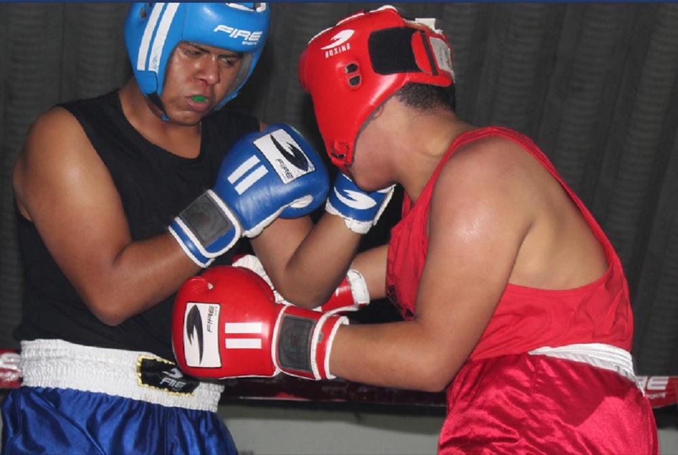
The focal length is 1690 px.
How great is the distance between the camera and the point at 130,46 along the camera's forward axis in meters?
4.14

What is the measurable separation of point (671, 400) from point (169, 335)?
288 centimetres

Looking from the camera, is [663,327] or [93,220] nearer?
[93,220]

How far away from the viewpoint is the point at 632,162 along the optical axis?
22.3 ft

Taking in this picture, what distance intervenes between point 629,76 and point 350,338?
336cm

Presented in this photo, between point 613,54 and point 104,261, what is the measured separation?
319 cm

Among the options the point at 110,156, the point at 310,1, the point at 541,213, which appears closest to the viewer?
the point at 541,213

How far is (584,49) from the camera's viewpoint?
654cm

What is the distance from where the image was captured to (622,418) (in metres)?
3.51

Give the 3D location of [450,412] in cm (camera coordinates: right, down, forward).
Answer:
(24, 40, 366)

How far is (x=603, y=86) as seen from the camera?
21.8 ft

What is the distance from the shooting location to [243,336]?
3794 millimetres

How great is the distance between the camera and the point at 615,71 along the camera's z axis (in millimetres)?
6632

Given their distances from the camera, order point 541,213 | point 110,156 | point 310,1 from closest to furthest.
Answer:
1. point 541,213
2. point 110,156
3. point 310,1

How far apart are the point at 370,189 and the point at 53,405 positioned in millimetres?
907

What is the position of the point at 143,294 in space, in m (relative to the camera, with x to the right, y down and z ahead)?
(-0.46, 0.16, 3.99)

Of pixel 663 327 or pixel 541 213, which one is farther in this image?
pixel 663 327

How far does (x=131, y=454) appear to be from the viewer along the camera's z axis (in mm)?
3989

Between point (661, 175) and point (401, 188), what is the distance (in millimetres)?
1092

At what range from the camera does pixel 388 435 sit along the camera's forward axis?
6696 mm

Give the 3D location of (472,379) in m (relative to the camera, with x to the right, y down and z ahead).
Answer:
(0.29, 0.33, 3.65)

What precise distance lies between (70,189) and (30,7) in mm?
2465
